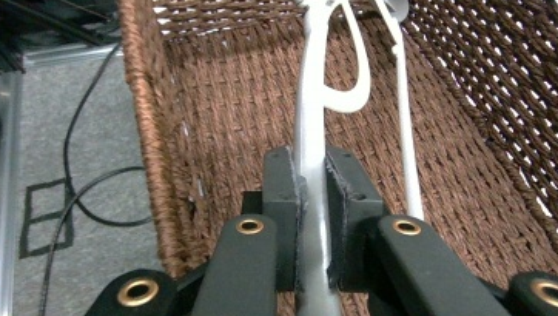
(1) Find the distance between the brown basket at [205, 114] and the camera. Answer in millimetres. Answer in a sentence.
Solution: From where the picture was taken, the brown basket at [205, 114] is about 268 millimetres away.
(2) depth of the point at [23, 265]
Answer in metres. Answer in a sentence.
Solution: Looking through the camera, the point at [23, 265] is about 0.841 metres away.
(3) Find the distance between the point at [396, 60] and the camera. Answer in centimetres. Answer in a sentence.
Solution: The point at [396, 60] has a depth from the camera of 31.4 centimetres.
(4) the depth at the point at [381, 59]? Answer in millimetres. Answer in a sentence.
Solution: From the lens, the point at [381, 59] is about 317 millimetres away.
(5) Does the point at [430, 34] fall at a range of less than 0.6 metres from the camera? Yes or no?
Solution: yes
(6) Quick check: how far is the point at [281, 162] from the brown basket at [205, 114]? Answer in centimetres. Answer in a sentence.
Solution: The brown basket at [205, 114] lies at a distance from the point at [281, 162] of about 17.8 centimetres.
